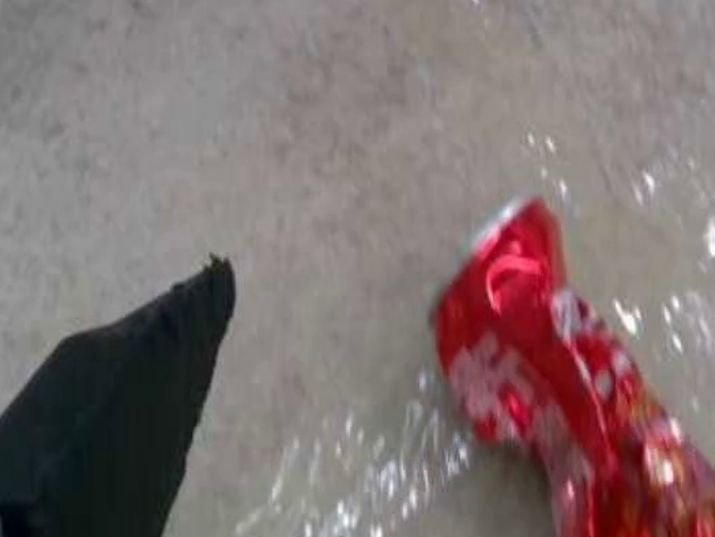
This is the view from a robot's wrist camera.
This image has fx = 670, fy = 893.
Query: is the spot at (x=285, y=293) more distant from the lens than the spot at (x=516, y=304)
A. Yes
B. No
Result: A
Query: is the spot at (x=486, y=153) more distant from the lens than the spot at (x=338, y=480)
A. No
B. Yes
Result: B
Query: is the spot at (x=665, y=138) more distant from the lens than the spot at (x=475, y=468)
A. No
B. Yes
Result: B
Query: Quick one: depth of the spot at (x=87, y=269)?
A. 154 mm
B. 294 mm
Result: B
